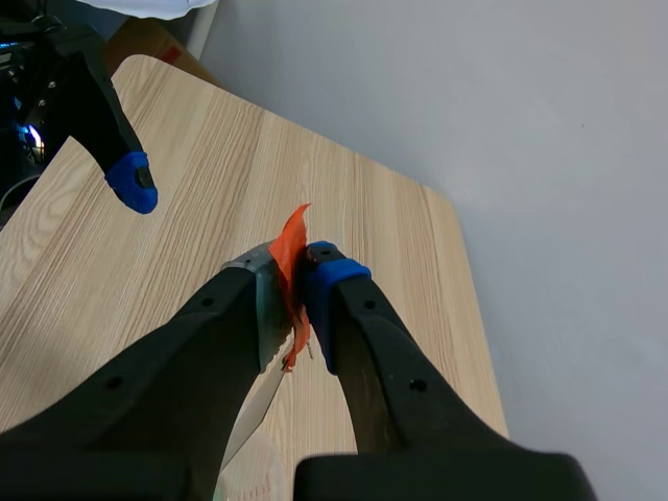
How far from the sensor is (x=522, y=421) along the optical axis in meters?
0.93

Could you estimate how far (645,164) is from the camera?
597mm

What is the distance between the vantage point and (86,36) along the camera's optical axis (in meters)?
0.21

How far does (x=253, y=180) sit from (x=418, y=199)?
0.31 meters

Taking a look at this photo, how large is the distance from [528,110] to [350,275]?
2.157 feet

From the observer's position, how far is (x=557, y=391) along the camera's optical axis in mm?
849

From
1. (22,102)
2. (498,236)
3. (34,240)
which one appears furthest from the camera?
(498,236)

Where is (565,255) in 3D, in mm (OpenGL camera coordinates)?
(400, -13, -721)

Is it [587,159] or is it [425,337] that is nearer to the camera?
[425,337]

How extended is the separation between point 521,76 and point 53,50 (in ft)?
2.06

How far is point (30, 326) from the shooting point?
330mm

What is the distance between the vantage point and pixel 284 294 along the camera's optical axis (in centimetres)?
11.8

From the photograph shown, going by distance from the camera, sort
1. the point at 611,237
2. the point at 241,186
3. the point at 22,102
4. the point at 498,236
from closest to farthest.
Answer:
the point at 22,102
the point at 241,186
the point at 611,237
the point at 498,236

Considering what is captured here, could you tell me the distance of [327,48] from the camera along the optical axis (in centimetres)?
77.6

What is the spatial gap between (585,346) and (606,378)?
78 millimetres

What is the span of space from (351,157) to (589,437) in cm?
77.3

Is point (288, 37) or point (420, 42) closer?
point (420, 42)

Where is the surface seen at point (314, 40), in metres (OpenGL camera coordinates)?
(-0.049, 0.400, -0.781)

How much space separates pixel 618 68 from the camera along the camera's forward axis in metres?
0.56

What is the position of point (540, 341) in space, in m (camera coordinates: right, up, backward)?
(0.405, -0.190, -0.822)

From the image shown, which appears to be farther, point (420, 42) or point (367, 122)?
point (367, 122)

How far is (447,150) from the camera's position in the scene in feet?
2.45

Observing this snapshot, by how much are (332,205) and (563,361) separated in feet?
1.91
